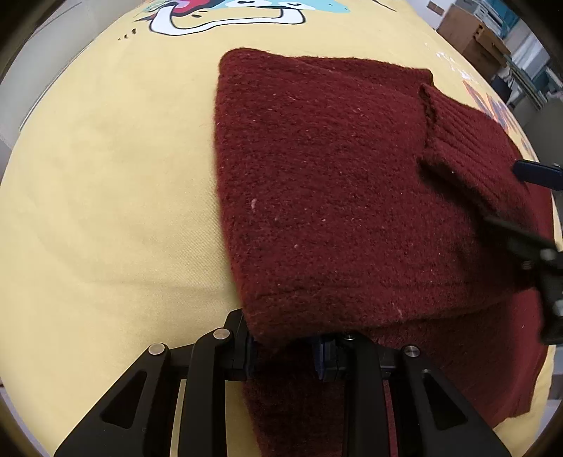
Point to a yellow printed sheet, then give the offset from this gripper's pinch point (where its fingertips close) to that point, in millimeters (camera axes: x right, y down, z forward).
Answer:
(105, 175), offset (-115, -75, -31)

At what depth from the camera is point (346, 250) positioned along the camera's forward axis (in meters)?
0.097

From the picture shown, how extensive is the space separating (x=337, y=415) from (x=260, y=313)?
2.84 inches

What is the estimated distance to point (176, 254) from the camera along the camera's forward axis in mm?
96

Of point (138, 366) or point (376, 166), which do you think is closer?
point (138, 366)

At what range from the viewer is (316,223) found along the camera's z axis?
0.322ft

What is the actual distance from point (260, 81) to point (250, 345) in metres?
0.143

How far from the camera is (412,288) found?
0.321 feet

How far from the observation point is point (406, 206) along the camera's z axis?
0.110m

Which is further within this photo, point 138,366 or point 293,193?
point 293,193

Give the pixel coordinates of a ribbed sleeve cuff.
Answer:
[468, 140]

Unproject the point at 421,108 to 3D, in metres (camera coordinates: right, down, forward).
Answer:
(0.119, -0.111, 0.133)

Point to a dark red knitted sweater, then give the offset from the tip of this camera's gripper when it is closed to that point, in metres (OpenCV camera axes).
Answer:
(324, 183), offset (0.020, -0.062, -0.026)

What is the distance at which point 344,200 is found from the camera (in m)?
0.104

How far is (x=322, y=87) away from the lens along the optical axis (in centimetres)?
11.8

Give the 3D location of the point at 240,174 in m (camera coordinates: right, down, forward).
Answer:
(-0.021, -0.030, 0.097)

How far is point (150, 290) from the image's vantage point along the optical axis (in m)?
0.090

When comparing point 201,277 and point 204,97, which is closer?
point 201,277

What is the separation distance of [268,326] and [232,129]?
0.319 feet

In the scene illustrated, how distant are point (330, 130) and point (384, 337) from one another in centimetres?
11.7
